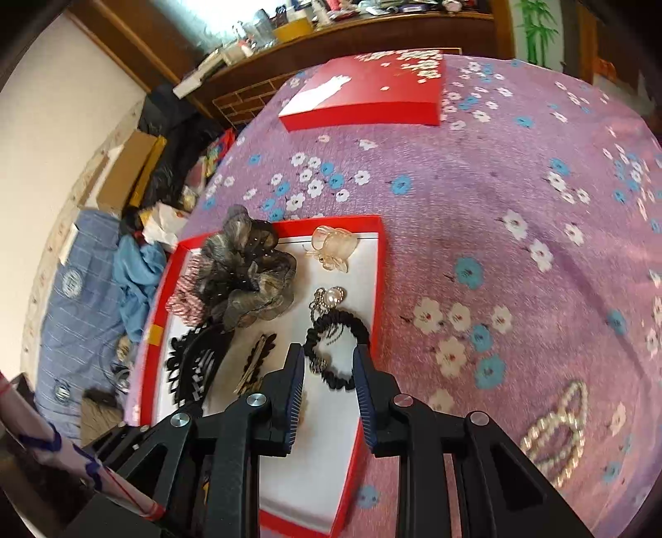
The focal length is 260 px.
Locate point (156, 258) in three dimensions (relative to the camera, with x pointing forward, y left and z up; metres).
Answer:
(0.709, 0.567, 0.090)

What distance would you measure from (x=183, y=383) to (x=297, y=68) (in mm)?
834

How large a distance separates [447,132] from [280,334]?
0.289m

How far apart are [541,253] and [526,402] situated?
0.121 m

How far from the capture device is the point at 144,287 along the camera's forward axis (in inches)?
29.61

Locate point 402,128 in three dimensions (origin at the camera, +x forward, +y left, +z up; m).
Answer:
(0.263, -0.094, 0.195)

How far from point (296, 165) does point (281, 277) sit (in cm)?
18.5

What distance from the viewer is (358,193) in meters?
0.249

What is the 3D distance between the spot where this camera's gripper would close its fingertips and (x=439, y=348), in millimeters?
90

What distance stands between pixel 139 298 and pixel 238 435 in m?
0.958

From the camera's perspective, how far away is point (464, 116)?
0.778 ft

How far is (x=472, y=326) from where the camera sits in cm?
16.4

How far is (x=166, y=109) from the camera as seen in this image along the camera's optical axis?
78.7 centimetres

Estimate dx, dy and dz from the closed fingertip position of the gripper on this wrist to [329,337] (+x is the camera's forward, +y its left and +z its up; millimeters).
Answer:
(69, -1, -4)

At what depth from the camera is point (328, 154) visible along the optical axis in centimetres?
29.0

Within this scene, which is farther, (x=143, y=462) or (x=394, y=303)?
(x=394, y=303)

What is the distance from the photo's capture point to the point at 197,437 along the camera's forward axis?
6.3 cm

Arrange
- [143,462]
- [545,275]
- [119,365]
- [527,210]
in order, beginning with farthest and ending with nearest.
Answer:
[119,365] > [527,210] > [545,275] > [143,462]

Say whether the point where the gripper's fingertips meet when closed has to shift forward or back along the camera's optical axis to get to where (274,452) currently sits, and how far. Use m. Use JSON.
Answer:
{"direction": "back", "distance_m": 0.063}

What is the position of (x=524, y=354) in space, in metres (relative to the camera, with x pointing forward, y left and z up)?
(0.140, -0.145, -0.050)

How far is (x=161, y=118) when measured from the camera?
80.4cm

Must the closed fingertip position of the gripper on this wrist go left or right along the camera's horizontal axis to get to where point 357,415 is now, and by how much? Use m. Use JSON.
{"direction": "right", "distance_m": 0.021}

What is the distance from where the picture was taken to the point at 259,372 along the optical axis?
0.207 meters

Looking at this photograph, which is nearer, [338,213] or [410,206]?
[410,206]

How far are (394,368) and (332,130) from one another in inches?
12.22

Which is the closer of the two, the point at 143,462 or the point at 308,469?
the point at 143,462

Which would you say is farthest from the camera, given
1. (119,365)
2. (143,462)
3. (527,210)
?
(119,365)
